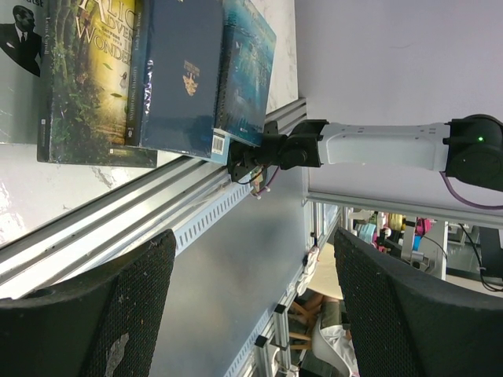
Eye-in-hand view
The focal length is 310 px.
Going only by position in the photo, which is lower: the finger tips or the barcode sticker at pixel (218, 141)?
the finger tips
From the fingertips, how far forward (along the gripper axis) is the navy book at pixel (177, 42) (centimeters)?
27
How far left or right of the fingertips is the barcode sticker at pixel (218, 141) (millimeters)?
left: 58
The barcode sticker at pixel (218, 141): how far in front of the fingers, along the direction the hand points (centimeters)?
30
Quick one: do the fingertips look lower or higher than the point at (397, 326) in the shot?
higher
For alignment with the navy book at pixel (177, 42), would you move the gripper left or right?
left
